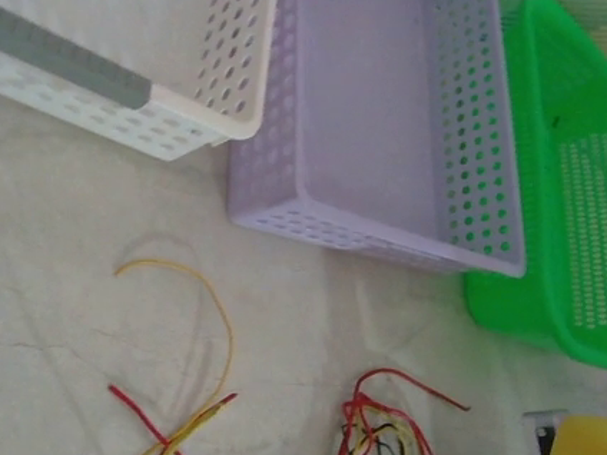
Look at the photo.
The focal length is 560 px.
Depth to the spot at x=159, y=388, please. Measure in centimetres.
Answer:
31.6 centimetres
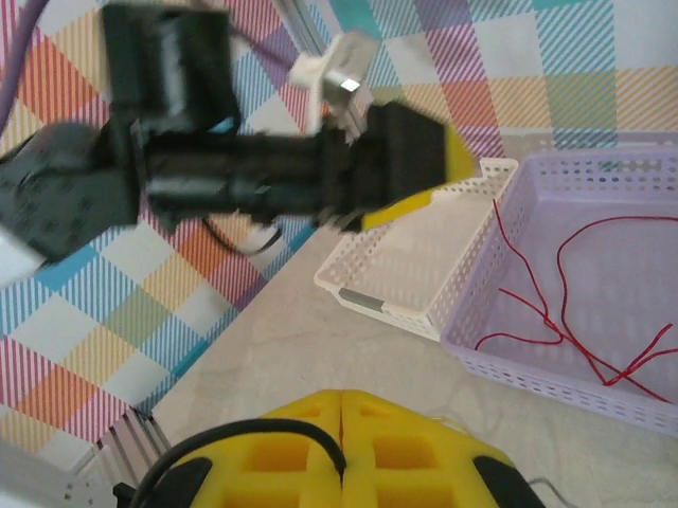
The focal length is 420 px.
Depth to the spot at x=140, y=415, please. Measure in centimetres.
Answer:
75.3 centimetres
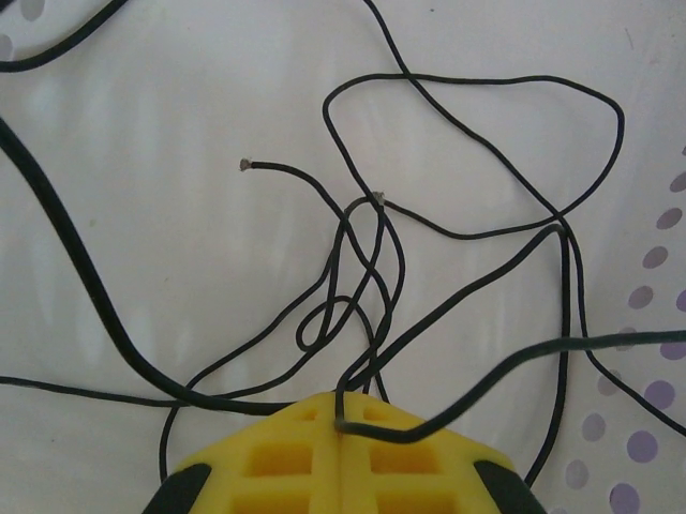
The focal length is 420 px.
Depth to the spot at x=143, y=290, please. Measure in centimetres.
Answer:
12.3 centimetres
